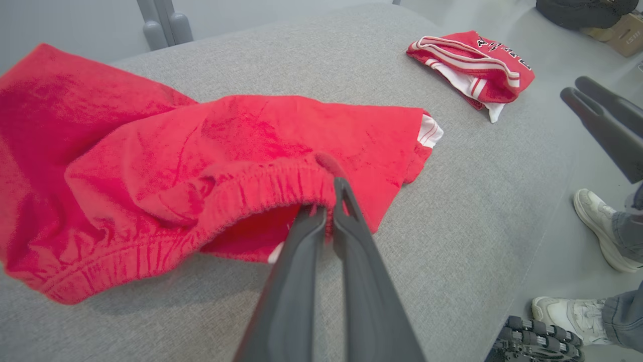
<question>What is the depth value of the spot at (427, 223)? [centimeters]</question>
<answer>22.2 centimeters or so.</answer>
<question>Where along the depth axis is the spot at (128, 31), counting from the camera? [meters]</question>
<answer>It's about 0.479 meters away.</answer>
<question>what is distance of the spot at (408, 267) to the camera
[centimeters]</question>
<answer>I'd say 19.9 centimeters.</answer>
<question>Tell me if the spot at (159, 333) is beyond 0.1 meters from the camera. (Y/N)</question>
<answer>Y.</answer>
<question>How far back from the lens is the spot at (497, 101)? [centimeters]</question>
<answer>I'd say 29.8 centimeters.</answer>
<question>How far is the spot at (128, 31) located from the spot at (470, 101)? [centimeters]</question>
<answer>Close to 64.2 centimeters.</answer>
